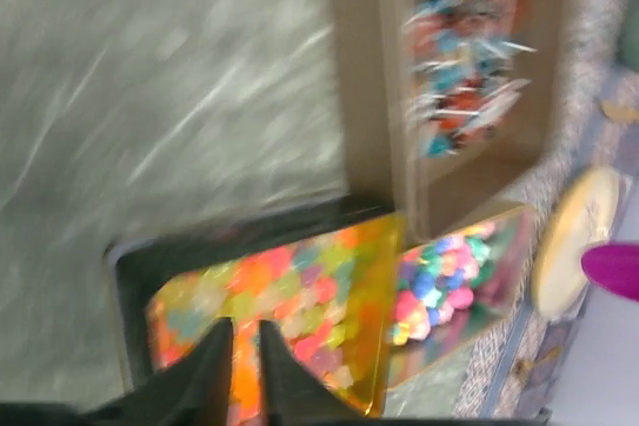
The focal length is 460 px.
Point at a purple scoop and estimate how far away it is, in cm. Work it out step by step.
Position in the image: (612, 265)
Endpoints: (611, 243), (611, 292)
Size in the image = 292 - 243 = 49 px
Actual size ~ 3.7 cm
Distance from the camera = focal length * actual size / size in the image = 460 * 3.7 / 49 = 34.7 cm
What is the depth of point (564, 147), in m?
0.508
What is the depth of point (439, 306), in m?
0.420
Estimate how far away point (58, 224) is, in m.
0.209
